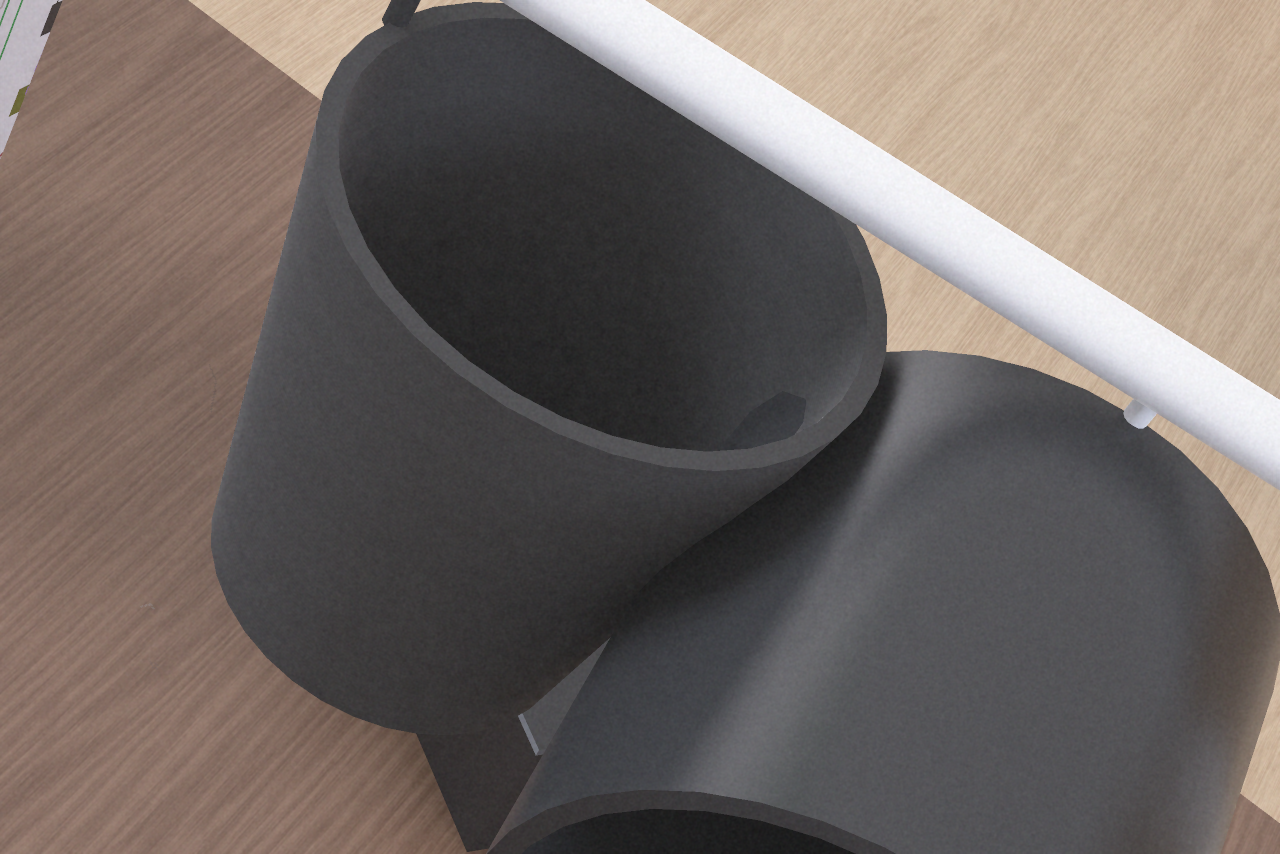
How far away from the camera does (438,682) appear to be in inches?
15.39

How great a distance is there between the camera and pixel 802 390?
38.8cm

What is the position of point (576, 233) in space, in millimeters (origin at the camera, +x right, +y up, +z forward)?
(-9, 28, 415)

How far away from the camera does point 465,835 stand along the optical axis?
652 millimetres

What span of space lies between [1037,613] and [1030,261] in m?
0.047

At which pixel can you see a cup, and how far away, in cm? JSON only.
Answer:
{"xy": [567, 293], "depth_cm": 42.0}

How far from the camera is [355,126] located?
1.242 ft

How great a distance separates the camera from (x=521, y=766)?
63.1 cm

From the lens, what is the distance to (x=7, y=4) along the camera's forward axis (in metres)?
0.599

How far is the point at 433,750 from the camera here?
0.661 meters

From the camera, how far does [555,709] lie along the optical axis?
0.635m

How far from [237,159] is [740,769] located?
0.472 m

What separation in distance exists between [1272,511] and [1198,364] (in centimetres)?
183.3

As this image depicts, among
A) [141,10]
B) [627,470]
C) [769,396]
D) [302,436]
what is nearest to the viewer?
[627,470]

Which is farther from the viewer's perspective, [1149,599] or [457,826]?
[457,826]

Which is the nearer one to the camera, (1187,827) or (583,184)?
(1187,827)

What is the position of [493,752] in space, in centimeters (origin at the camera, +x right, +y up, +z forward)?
(-3.3, -7.2, 64.0)

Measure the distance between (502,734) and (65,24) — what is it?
25.6 centimetres
